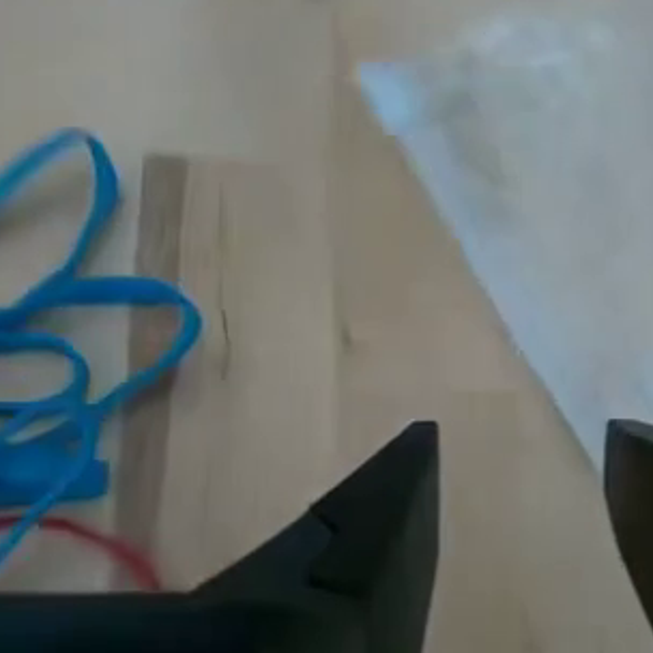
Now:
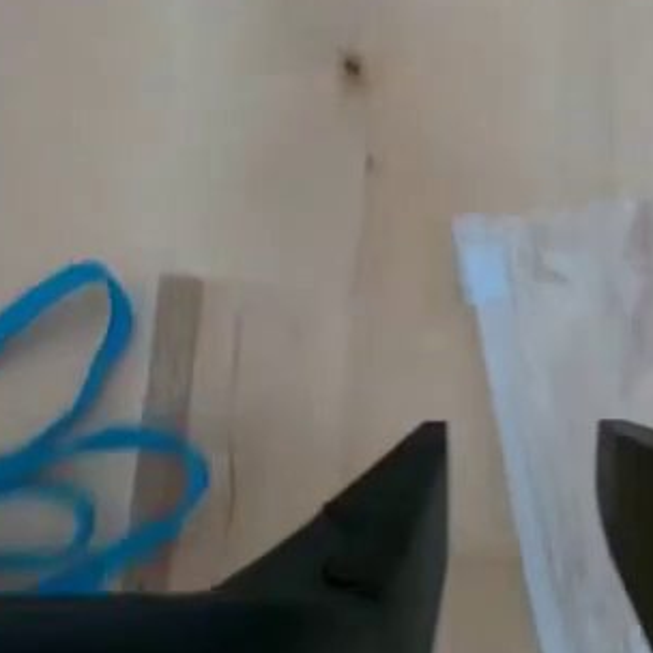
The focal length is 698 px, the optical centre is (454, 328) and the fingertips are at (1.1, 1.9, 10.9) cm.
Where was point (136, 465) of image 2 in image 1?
[129, 321]
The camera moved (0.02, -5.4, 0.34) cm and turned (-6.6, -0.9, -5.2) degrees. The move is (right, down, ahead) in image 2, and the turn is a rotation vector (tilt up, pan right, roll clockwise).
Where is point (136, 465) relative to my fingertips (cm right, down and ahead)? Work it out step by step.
Same point in image 1: (129, 321)
Lens distortion: small
Without the rotation = (129, 321) rotated by (6.6, 0.9, 5.2) degrees = (145, 211)
Parallax in y = 211 - 465 = -254 px
Pixels from centre = 211 - 328 = -117 px
Depth = (focal length * move down - pixels from centre * move ahead) / parallax = (698 * (-5.4) - (-117) * 0.34) / (-254) = (-3769.2 - (-39.78)) / (-254) = -3729.42 / (-254) = 14.7 cm
Right of the camera = (x - centre x) * depth / focal length = (136 - 454) * 14.7 / 698 = -6.7 cm
Down from the camera = (y - centre y) * depth / focal length = (465 - 328) * 14.7 / 698 = 2.9 cm
Offset = (right, down, depth) - fingertips = (-6.7, 2.9, 14.7) - (1.1, 1.9, 10.9) = (-7.8, 1.0, 3.8) cm
Is that point where the fingertips would close? no
